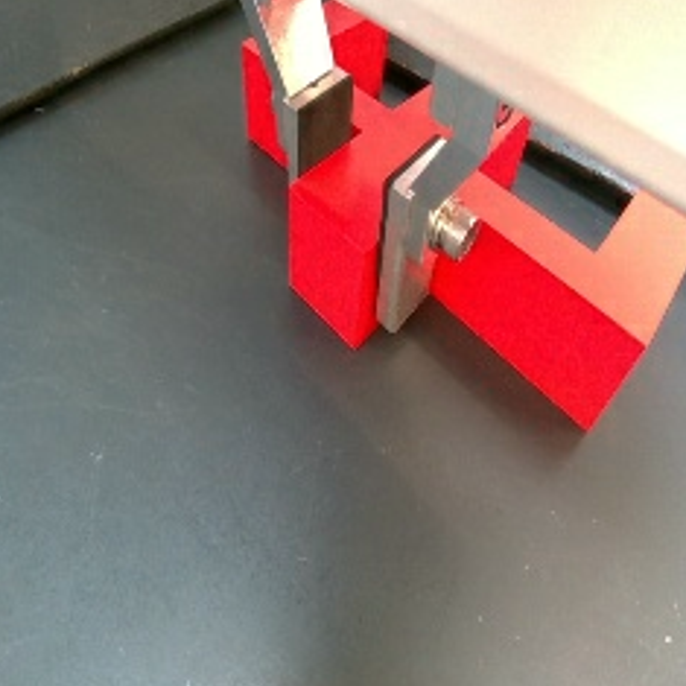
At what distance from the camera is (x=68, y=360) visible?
13.3 centimetres

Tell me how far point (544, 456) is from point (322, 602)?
70 millimetres

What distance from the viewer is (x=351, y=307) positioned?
145 millimetres

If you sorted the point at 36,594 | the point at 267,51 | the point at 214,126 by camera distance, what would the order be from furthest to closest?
the point at 214,126
the point at 267,51
the point at 36,594

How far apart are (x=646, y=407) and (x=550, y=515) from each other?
0.047m

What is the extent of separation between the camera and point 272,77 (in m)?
0.137

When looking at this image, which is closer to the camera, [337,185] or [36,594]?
[36,594]

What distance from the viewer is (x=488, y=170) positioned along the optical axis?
17.3 centimetres

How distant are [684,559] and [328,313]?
0.108 meters

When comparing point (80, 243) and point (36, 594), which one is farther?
point (80, 243)

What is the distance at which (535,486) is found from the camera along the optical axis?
0.126 m

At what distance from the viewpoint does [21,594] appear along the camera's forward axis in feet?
0.331

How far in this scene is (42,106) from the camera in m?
0.198

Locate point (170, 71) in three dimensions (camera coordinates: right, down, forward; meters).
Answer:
(-0.084, -0.100, 0.221)

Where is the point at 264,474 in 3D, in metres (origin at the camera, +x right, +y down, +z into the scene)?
(-0.021, 0.026, 0.121)

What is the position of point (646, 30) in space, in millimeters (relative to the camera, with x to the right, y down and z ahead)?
(37, -29, 58)

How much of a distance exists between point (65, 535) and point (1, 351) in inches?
2.14

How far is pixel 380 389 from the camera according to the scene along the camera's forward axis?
5.40 inches

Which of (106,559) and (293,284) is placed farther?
(293,284)

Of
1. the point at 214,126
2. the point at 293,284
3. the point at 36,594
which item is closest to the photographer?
the point at 36,594

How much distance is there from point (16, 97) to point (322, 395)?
0.165 meters

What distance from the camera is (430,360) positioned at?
0.144 m

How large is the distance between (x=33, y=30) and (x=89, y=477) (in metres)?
0.160
